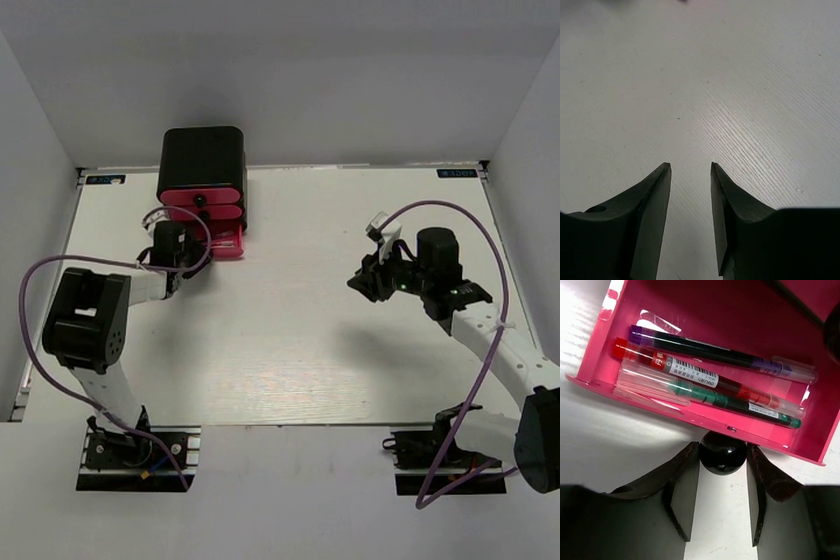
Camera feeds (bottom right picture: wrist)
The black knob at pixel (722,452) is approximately 2.9 centimeters in width.
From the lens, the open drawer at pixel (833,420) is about 18.2 centimeters away.
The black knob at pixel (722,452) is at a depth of 13.4 centimeters.
